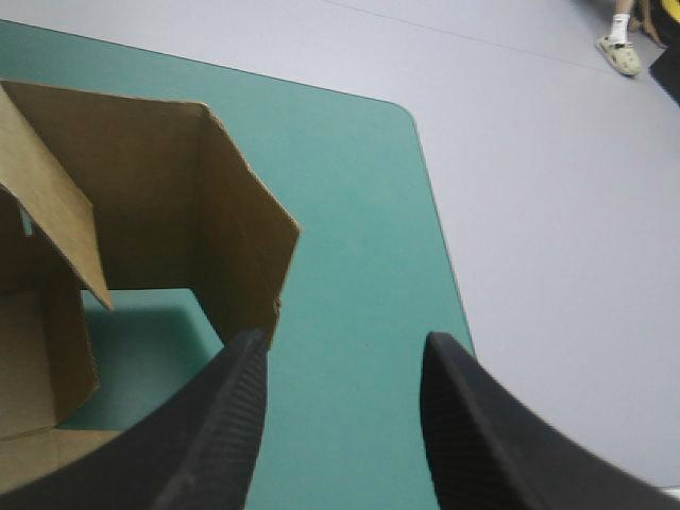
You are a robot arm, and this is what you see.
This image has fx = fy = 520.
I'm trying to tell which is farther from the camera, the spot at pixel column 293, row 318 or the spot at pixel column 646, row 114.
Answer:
The spot at pixel column 646, row 114.
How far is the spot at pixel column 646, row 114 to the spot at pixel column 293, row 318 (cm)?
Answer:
I get 80.3 centimetres.
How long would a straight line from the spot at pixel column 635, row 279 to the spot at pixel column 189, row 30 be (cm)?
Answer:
About 62.8 centimetres.
